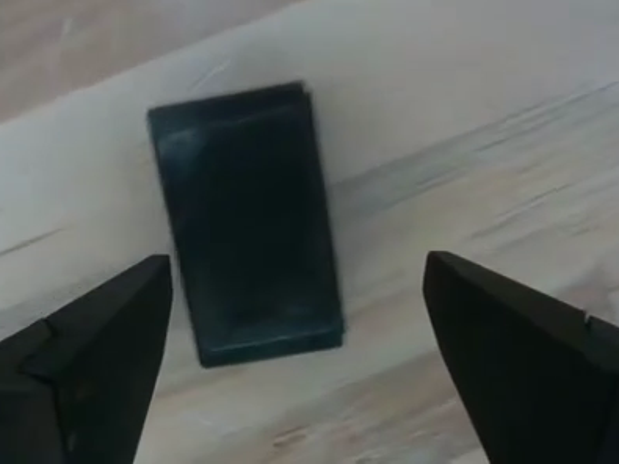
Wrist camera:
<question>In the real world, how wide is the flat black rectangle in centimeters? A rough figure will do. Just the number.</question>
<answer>4</answer>
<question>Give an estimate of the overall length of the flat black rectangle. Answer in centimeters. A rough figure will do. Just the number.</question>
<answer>6</answer>
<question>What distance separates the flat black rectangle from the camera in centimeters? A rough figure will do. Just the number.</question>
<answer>11</answer>
